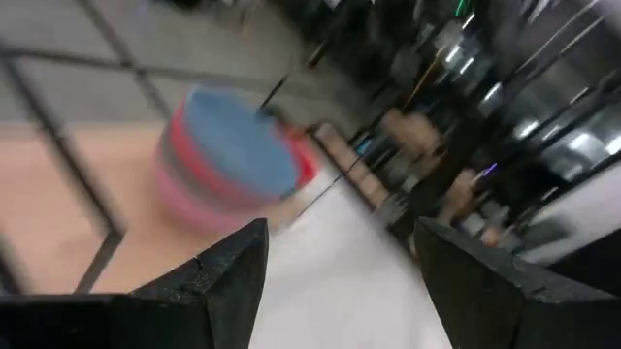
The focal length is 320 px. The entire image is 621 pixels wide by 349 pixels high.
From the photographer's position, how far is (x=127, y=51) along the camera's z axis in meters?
1.827

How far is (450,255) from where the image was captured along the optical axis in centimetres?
8.2

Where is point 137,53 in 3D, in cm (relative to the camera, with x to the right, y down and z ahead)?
(-106.2, -74.4, 187.6)

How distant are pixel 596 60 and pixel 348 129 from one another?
9.482 ft

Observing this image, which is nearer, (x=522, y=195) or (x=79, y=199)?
(x=79, y=199)

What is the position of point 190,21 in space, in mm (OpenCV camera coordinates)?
(-1067, -1350, 2706)

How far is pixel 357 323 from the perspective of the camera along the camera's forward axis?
20.28 inches

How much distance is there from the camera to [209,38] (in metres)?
2.719

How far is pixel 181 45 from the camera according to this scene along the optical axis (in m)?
2.319

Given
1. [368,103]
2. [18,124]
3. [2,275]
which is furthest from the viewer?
[368,103]

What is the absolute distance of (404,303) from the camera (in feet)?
2.129

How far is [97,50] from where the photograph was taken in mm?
1662

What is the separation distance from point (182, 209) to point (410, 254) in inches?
26.05

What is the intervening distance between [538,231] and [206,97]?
2428 millimetres

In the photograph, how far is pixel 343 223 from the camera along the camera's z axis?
70.3 cm

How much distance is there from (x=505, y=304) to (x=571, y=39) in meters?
4.786

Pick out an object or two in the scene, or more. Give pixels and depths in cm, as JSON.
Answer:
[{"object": "shelf", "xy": [58, 184], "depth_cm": 29.6}]

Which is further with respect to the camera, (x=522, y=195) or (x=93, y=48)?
(x=522, y=195)
